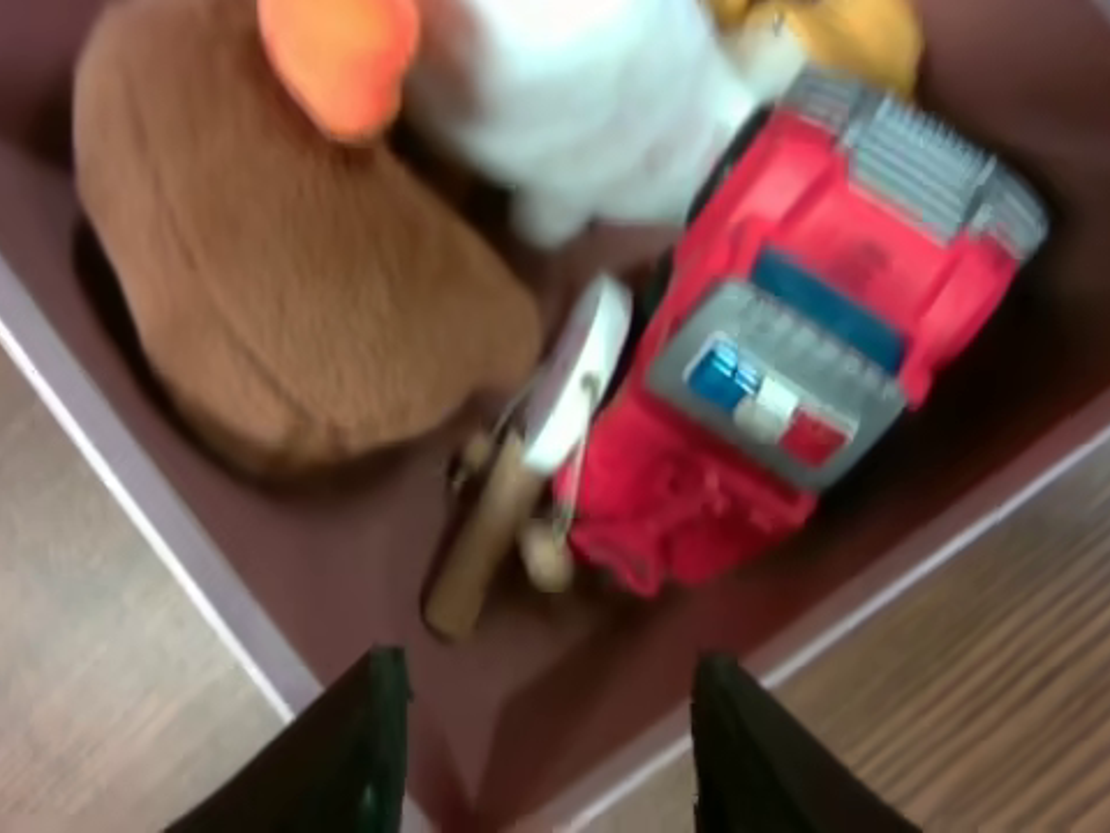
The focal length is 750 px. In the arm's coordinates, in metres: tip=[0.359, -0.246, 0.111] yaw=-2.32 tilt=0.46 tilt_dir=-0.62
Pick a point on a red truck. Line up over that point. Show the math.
Red truck: pixel (808, 348)
Spot straight below the gripper: (573, 559)
Offset right in the image ≈ 0.042 m
Offset up in the image ≈ 0.046 m
Image right, in the arm's axes = (cos(yaw), sin(yaw)) = (cos(-2.32), sin(-2.32)) = (-0.681, -0.732)
Image up, in the arm's axes = (-sin(yaw), cos(yaw)) = (0.732, -0.681)
Move = offset right × image right + offset up × image up = 0.042 × (-0.681, -0.732) + 0.046 × (0.732, -0.681) = (0.005, -0.062) m
Goal = tip + move = (0.359, -0.246) + (0.005, -0.062) = (0.364, -0.308) m
Distance to move = √(0.005² + (-0.062)²) = 0.062 m
Already lined up (within 0.02 m)? 0.062 ≥ 0.02, so no
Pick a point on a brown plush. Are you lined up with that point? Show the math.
Brown plush: pixel (276, 301)
Spot straight below the gripper: (573, 559)
Offset right in the image ≈ -0.051 m
Offset up in the image ≈ 0.054 m
Image right, in the arm's axes = (cos(yaw), sin(yaw)) = (cos(-2.32), sin(-2.32)) = (-0.681, -0.732)
Image up, in the arm's axes = (-sin(yaw), cos(yaw)) = (0.732, -0.681)
Move = offset right × image right + offset up × image up = -0.051 × (-0.681, -0.732) + 0.054 × (0.732, -0.681) = (0.074, 0.001) m
Goal = tip + move = (0.359, -0.246) + (0.074, 0.001) = (0.433, -0.245) m
Distance to move = √(0.074² + 0.001²) = 0.074 m
Lined up (within 0.02 m)? 0.074 ≥ 0.02, so no
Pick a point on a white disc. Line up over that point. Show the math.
White disc: pixel (576, 382)
Spot straight below the gripper: (573, 559)
Offset right in the image ≈ 0.001 m
Offset up in the image ≈ 0.042 m
Image right, in the arm's axes = (cos(yaw), sin(yaw)) = (cos(-2.32), sin(-2.32)) = (-0.681, -0.732)
Image up, in the arm's axes = (-sin(yaw), cos(yaw)) = (0.732, -0.681)
Move = offset right × image right + offset up × image up = 0.001 × (-0.681, -0.732) + 0.042 × (0.732, -0.681) = (0.030, -0.029) m
Goal = tip + move = (0.359, -0.246) + (0.030, -0.029) = (0.389, -0.275) m
Distance to move = √(0.030² + (-0.029)²) = 0.042 m
Already lined up (within 0.02 m)? 0.042 ≥ 0.02, so no
